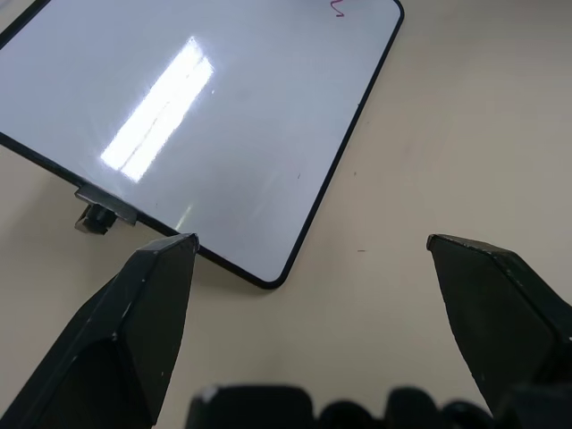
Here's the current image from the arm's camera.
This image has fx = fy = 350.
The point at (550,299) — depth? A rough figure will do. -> 6 centimetres from the camera.
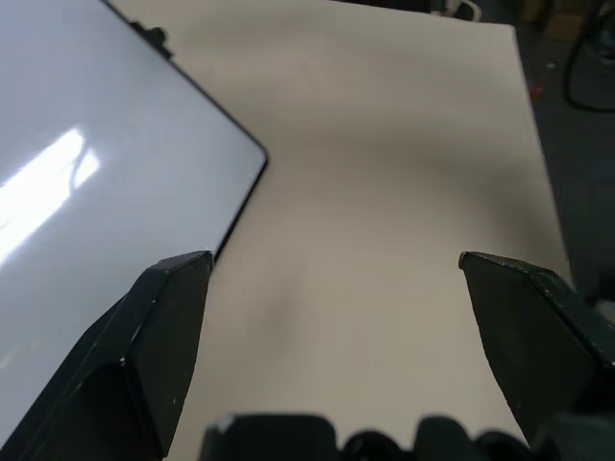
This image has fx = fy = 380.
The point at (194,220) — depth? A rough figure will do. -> 25 centimetres from the camera.
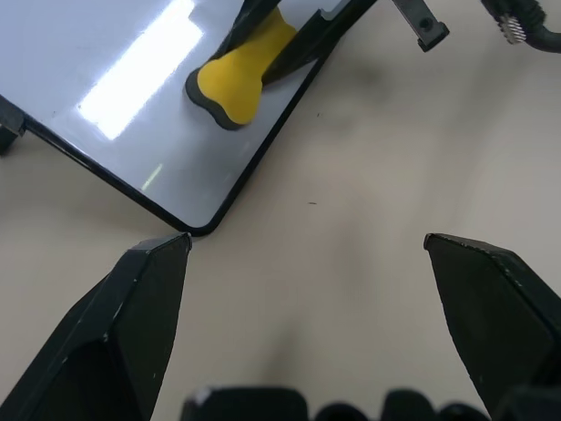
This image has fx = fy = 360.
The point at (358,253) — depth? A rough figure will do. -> 17 centimetres from the camera.
